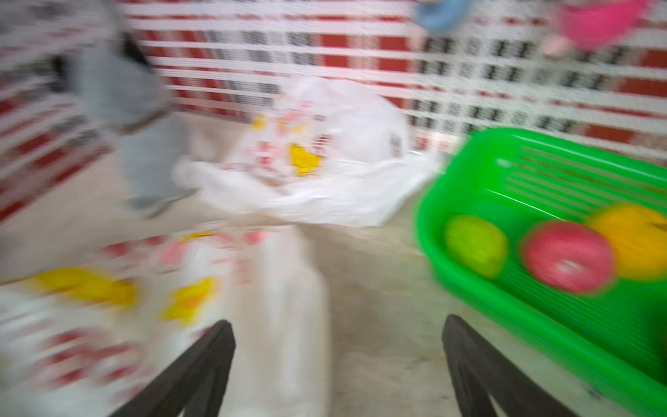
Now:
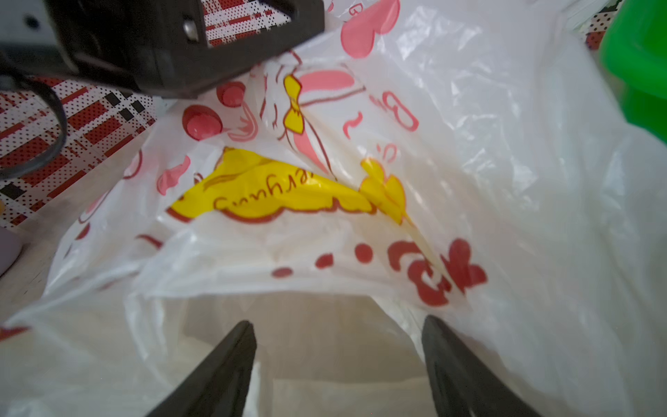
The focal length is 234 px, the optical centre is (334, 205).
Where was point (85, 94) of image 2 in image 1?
[28, 128]
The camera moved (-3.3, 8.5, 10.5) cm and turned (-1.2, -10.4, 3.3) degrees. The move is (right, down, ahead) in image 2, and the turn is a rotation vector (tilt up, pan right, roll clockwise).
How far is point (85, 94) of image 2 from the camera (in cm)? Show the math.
In image 1: (28, 128)
Lens distortion: small, but non-square pixels can throw off triangulation
Estimated depth ≈ 46.2 cm
